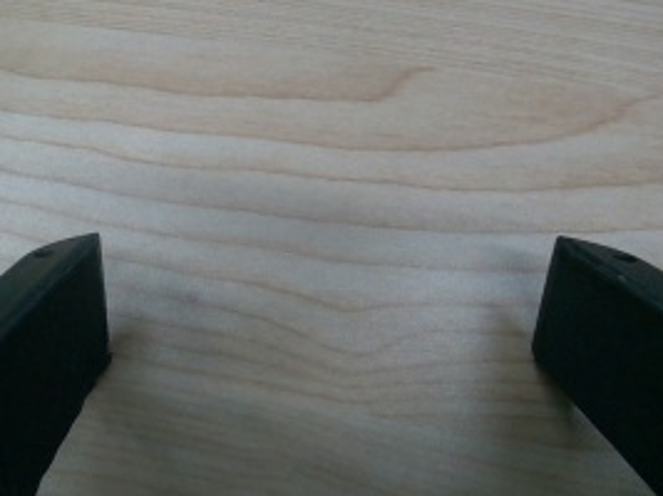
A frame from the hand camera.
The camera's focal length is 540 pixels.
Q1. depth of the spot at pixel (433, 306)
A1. 10.9 cm

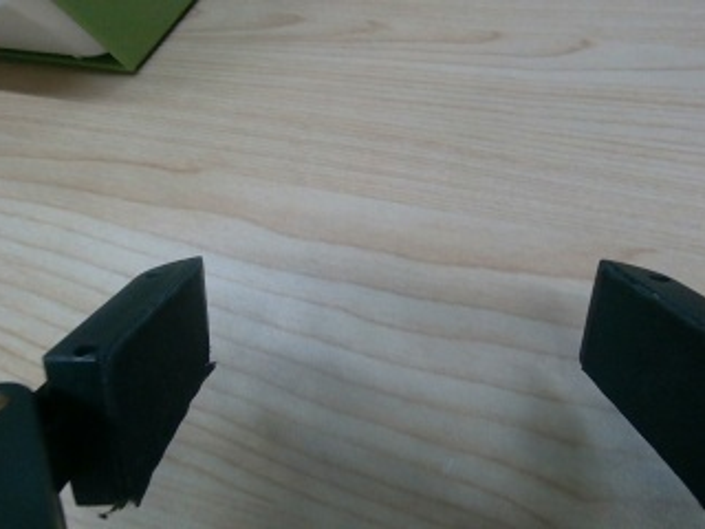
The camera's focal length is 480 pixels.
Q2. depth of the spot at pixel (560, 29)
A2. 18.8 cm

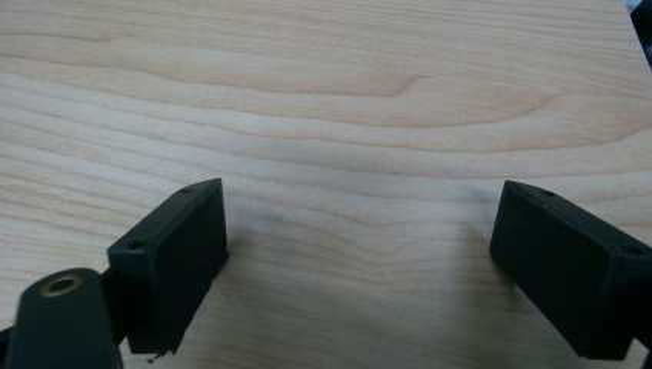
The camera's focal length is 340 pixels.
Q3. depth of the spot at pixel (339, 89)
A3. 13.1 cm

